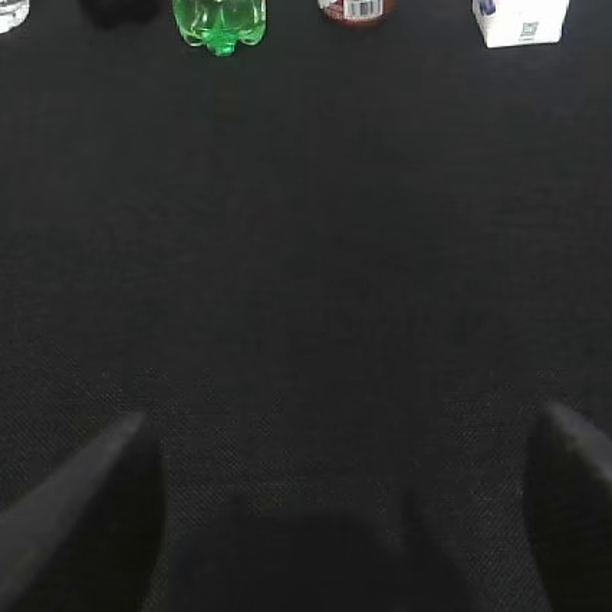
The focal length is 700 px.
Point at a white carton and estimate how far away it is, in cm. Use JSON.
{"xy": [523, 20], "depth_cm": 44.5}
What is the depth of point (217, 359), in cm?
31.3
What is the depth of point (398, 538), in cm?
26.4
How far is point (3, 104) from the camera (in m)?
0.426
